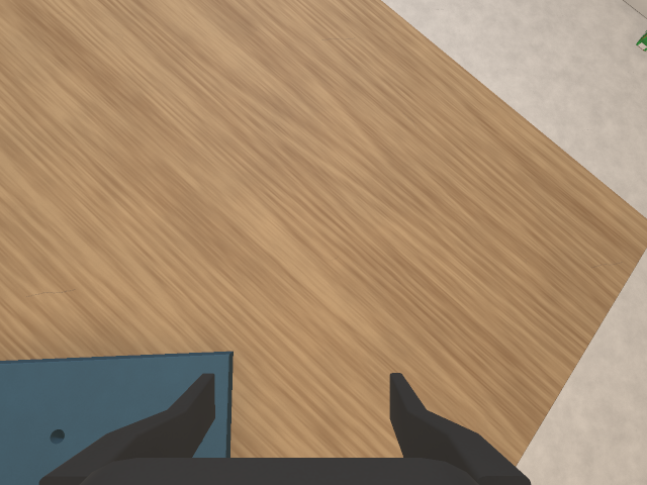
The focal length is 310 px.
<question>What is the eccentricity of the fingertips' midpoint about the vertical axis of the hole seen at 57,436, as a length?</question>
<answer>0.156 meters</answer>
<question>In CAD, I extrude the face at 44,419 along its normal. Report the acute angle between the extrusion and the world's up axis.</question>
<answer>0°</answer>
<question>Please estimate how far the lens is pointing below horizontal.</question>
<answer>77°</answer>
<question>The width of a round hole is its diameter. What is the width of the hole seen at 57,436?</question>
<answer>0.008 meters</answer>
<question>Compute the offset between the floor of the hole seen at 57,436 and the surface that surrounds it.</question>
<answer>0.010 meters</answer>
